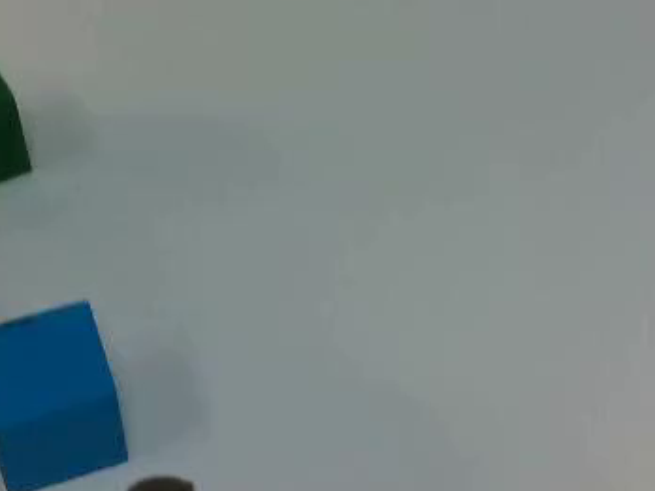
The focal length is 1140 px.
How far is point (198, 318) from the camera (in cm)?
51.7
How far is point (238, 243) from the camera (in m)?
0.548
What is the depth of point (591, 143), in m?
0.589
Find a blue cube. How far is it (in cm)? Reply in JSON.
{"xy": [49, 399], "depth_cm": 43.0}
